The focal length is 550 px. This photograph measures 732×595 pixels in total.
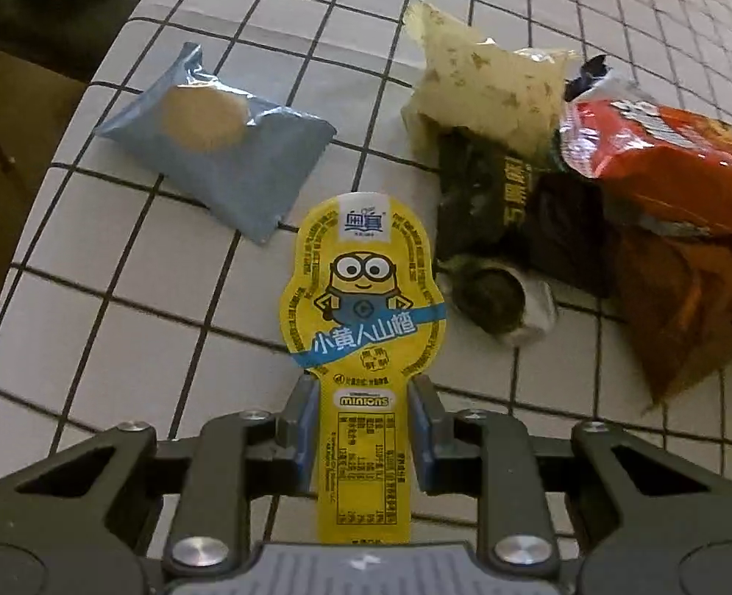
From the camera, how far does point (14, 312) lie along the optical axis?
17.3 cm

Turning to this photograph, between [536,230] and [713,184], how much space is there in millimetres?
76

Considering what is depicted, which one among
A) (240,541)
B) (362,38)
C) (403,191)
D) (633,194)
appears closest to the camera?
(240,541)

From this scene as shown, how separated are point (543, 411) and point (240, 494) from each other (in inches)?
6.02

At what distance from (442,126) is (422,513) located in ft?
0.49

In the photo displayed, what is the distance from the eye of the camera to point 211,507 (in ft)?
0.23

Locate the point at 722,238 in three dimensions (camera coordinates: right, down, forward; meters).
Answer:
(0.147, -0.022, 0.192)

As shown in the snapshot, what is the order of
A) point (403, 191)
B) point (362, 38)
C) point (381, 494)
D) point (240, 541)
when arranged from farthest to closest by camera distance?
point (362, 38), point (403, 191), point (381, 494), point (240, 541)

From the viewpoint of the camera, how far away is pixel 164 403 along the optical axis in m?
0.17

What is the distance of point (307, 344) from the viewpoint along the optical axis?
5.39 inches

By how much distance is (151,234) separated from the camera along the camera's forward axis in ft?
0.65

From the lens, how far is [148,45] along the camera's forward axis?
23.3 centimetres

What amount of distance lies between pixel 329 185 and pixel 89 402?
125 millimetres

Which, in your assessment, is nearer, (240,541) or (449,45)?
(240,541)

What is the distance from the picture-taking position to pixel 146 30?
0.778 ft

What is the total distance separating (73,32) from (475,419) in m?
0.75

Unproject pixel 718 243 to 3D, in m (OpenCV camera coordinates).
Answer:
(0.145, -0.020, 0.193)

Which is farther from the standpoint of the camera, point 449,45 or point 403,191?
point 403,191

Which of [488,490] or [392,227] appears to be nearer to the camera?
[488,490]

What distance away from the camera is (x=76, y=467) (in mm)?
79

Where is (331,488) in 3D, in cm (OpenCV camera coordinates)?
(-0.8, 4.7, 12.9)

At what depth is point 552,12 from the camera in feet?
1.01

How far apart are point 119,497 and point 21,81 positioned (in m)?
1.36
